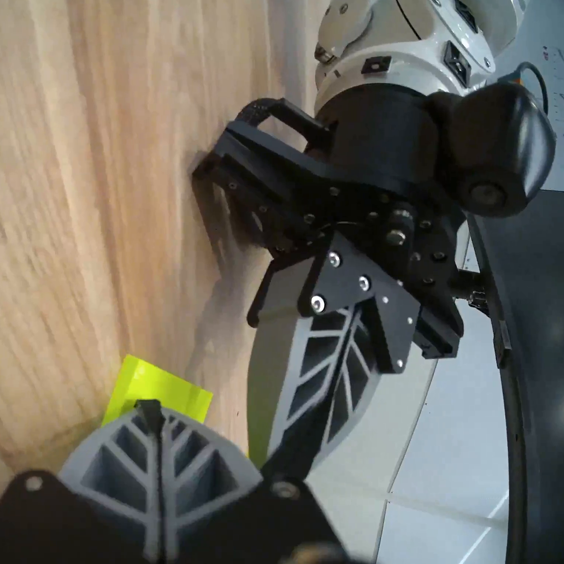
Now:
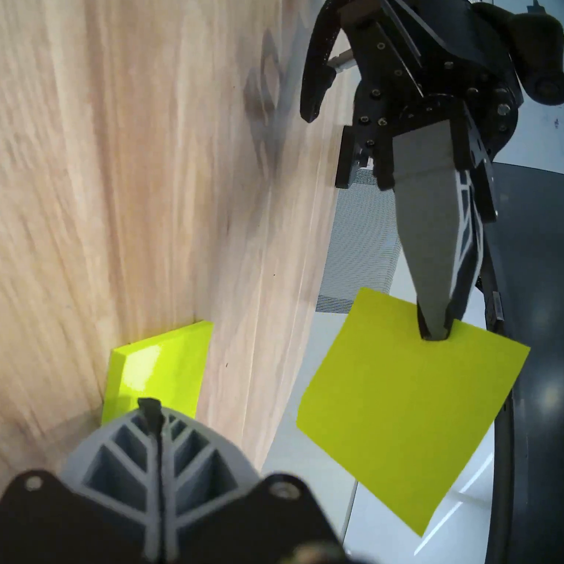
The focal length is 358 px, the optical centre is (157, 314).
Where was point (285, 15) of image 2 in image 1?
[274, 80]
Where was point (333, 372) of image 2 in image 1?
hidden
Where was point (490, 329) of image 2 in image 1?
[499, 358]
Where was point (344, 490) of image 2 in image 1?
[371, 525]
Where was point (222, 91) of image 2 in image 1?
hidden
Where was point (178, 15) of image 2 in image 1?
[172, 110]
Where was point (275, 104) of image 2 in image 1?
hidden
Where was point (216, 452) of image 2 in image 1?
on the gripper
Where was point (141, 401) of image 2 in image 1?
on the gripper
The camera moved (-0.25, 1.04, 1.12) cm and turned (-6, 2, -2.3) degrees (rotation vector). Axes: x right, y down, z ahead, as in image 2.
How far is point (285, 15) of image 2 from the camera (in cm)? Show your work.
In image 1: (274, 80)
Lens distortion: too large to triangulate
Depth ≈ 17.6 cm
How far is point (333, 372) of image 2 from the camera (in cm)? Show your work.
In image 1: hidden, so can't triangulate
Depth ≈ 15.8 cm
